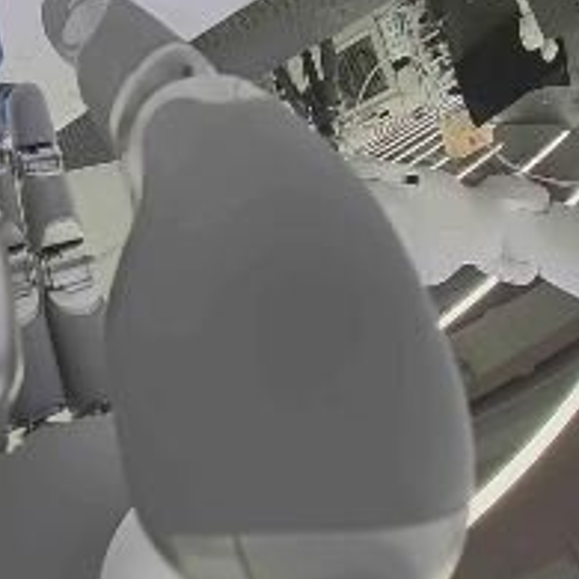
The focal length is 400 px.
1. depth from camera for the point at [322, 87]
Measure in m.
approximately 0.74 m
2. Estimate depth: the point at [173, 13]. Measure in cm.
approximately 24 cm
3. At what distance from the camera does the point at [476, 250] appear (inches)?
approximately 19 in
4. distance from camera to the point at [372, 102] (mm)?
approximately 2563 mm
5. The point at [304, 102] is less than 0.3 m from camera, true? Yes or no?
no
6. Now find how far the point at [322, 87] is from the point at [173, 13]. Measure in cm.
approximately 55 cm
